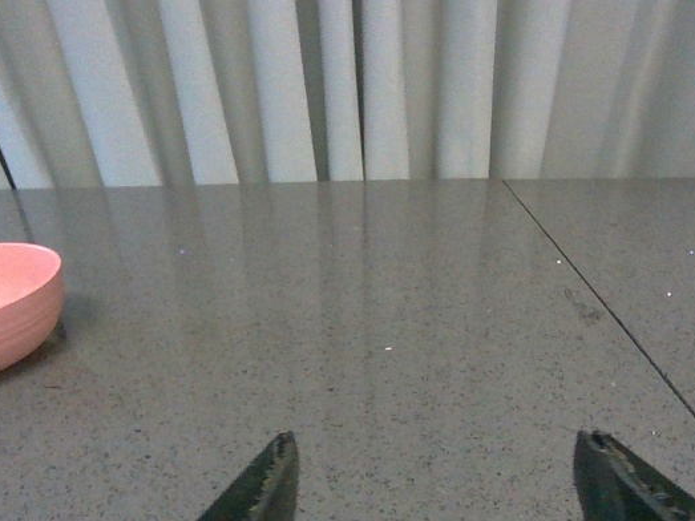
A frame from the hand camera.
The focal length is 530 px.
> from the fingertips, is the bowl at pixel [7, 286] under 0.2 m away
Format: JSON
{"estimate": false}
